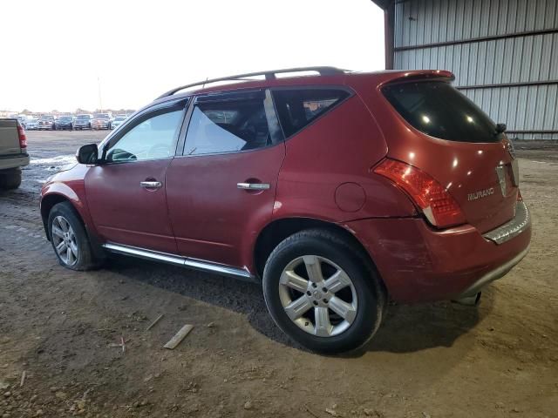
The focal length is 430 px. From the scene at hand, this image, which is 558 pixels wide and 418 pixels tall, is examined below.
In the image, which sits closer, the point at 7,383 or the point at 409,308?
the point at 7,383

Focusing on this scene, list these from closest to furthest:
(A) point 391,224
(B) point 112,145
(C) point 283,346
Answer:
(A) point 391,224 < (C) point 283,346 < (B) point 112,145

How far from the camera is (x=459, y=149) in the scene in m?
2.46

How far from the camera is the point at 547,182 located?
28.1ft

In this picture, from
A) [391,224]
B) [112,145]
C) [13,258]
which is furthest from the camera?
[13,258]

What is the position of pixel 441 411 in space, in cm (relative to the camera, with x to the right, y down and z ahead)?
(83, 104, 220)

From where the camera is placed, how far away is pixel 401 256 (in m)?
2.38

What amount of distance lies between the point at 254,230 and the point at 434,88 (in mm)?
1503

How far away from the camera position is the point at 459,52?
1897 cm

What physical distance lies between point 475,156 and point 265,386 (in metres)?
1.81

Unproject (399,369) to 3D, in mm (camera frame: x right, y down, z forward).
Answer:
(723, 963, 2568)

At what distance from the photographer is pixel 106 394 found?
2438mm

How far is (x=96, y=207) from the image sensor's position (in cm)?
402

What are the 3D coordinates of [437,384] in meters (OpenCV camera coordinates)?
(0.89, 0.99, 2.41)

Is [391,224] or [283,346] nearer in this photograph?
[391,224]

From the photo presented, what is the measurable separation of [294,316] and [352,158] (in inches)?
43.6

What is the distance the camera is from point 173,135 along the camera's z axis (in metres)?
3.49

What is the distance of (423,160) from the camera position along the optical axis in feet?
7.74

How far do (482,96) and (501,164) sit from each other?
61.2ft

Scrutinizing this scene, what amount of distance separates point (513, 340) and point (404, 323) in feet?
2.26

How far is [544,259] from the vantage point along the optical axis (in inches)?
166

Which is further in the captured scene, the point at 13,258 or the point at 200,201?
the point at 13,258

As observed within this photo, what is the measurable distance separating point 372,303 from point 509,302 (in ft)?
4.84
